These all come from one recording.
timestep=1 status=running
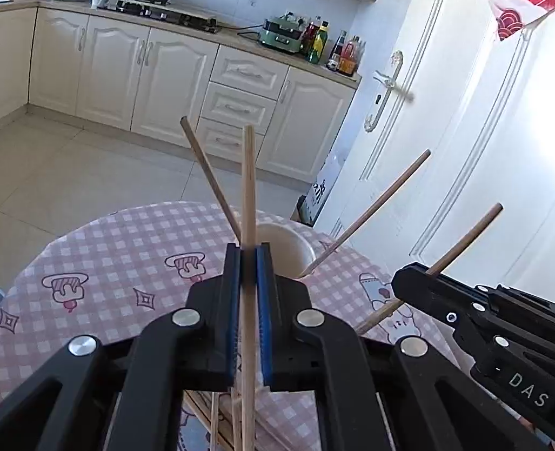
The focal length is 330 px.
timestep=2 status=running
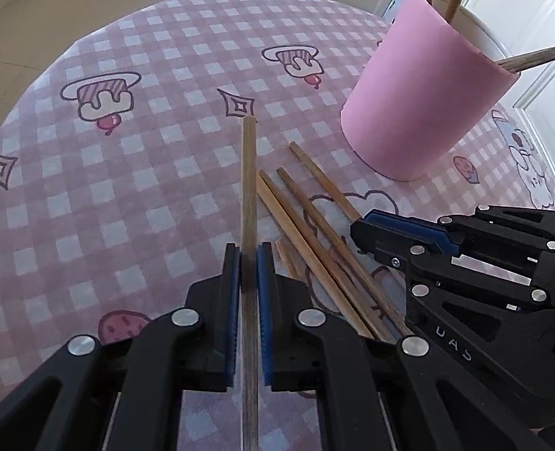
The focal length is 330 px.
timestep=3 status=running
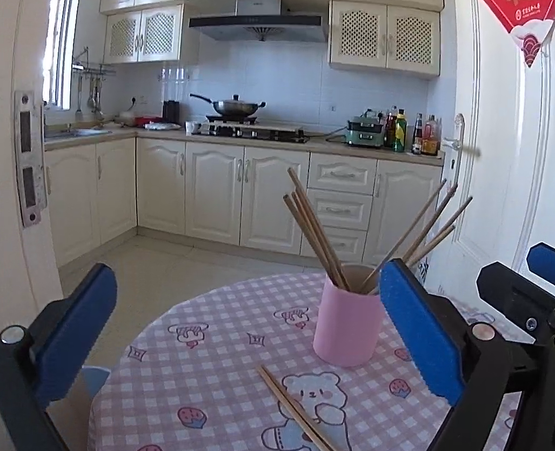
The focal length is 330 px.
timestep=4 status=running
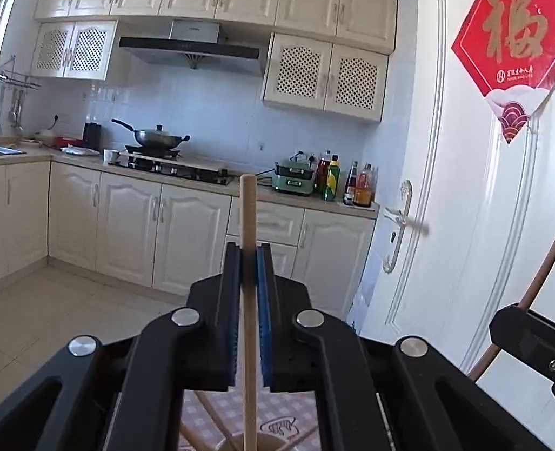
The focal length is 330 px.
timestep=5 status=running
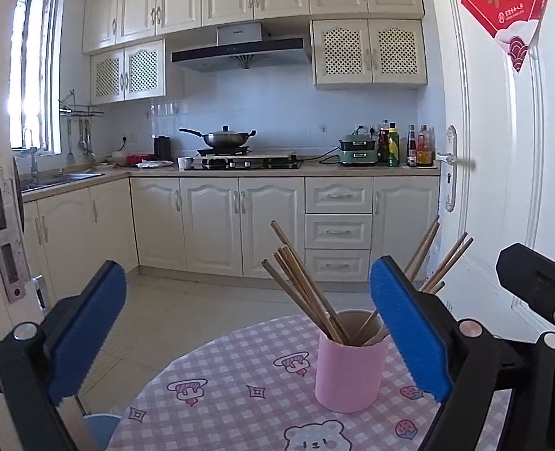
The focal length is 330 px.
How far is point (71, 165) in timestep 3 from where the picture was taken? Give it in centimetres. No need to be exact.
Approx. 154 cm.
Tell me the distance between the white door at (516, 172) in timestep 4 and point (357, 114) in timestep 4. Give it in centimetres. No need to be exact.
Approx. 160 cm.
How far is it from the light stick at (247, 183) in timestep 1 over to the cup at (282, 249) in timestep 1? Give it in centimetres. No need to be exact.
Approx. 19 cm.
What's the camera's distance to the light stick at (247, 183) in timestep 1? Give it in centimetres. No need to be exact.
Approx. 16 cm.
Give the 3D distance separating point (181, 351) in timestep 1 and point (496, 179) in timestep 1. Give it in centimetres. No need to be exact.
Approx. 61 cm.
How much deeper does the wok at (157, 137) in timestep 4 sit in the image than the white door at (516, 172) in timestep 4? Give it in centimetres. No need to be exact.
Approx. 147 cm.
